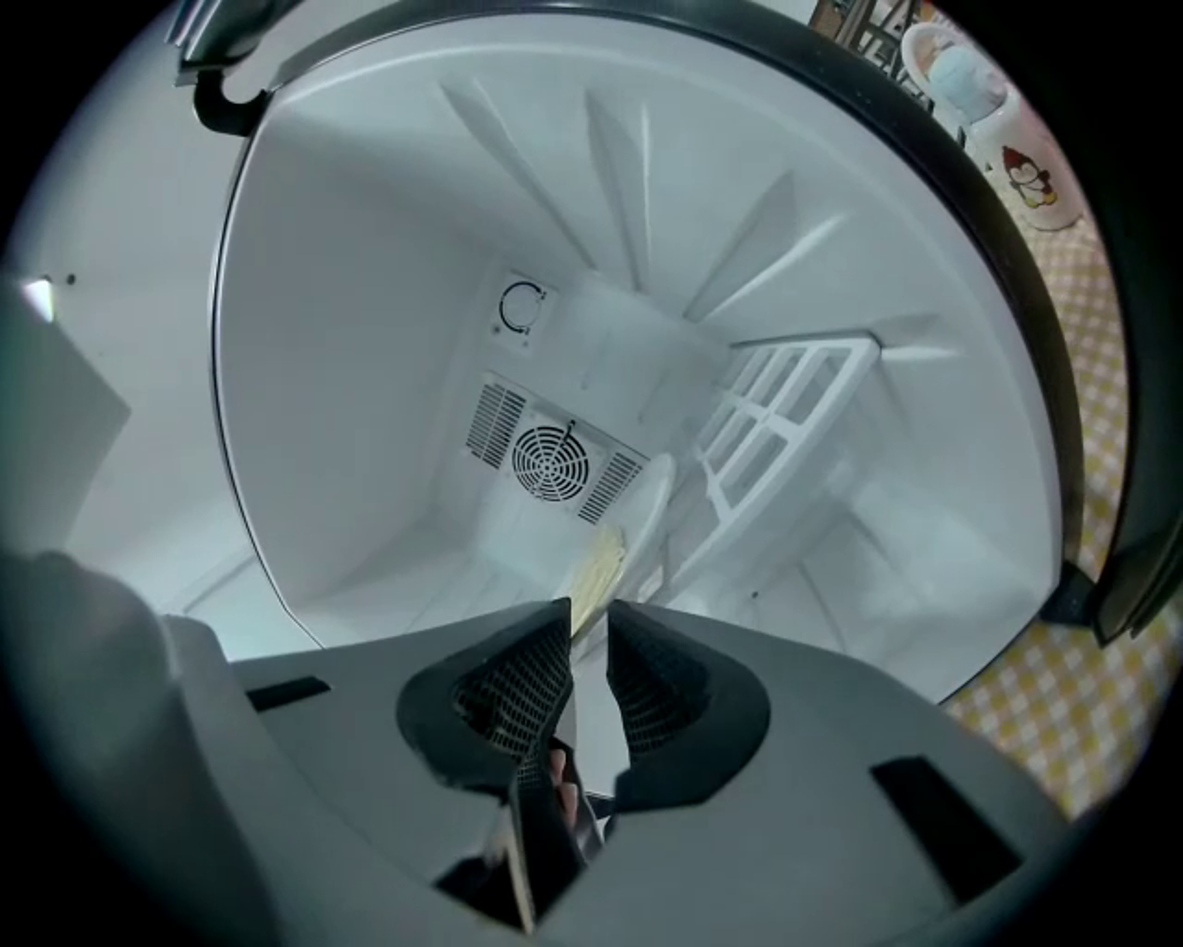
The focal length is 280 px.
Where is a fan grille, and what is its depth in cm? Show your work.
Pixel: (551, 468)
Edges: (522, 435), (579, 493)
Apparent span = sqrt((579 - 522)^2 + (493 - 435)^2) = 81 px
Physical span ≈ 8.2 cm
Depth = focal length * physical span / apparent span = 280 * 8.2 / 81 = 28.3 cm
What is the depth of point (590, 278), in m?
0.20
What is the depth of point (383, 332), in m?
0.16
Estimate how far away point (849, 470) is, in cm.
20.0
